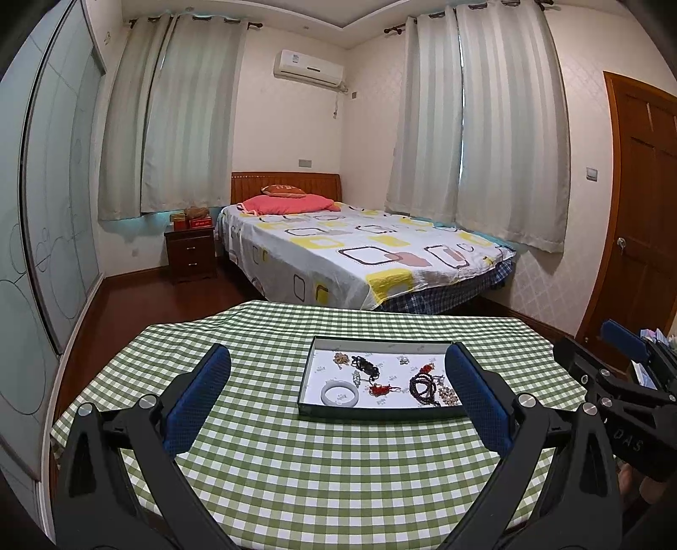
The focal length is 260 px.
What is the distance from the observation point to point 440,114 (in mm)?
1793

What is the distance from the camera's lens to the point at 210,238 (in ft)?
6.85

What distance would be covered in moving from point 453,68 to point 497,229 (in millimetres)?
1429

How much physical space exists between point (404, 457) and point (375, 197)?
2683 millimetres

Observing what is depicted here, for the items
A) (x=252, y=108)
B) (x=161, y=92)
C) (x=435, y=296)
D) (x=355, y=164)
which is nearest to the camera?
(x=435, y=296)

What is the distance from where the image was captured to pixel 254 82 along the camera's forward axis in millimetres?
2139

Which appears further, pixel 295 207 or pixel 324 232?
pixel 295 207

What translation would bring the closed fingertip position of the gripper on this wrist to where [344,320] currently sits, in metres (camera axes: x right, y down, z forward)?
(0.016, 0.101, 0.625)

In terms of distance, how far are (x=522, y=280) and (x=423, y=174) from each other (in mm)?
1210

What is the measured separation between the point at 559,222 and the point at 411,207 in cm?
131.2

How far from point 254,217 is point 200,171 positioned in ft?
2.67

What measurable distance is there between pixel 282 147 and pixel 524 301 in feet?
9.14

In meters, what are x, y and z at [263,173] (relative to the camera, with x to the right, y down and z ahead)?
(-0.797, -1.055, 2.545)

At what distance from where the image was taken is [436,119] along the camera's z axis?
6.028 feet

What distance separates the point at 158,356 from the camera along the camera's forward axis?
479 millimetres

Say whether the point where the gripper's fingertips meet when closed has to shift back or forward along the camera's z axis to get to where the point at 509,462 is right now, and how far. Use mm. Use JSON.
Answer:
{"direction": "back", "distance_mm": 88}

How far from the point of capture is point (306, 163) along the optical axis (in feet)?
9.38

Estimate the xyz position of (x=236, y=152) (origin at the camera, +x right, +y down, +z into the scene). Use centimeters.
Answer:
(-105.5, -123.5, 233.0)

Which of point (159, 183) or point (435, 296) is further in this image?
point (159, 183)

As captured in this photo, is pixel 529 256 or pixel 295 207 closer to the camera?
pixel 529 256

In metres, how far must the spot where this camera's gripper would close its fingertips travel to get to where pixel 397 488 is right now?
0.31

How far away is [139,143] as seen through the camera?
1589 mm

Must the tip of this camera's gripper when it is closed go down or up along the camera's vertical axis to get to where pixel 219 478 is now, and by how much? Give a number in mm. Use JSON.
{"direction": "down", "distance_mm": 254}

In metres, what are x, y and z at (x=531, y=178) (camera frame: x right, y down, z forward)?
(1.332, -0.659, 1.358)

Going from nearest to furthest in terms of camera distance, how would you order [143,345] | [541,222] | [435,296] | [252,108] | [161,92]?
[143,345] < [435,296] < [541,222] < [161,92] < [252,108]

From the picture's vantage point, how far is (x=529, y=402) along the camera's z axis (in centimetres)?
6.3

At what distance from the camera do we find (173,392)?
0.07m
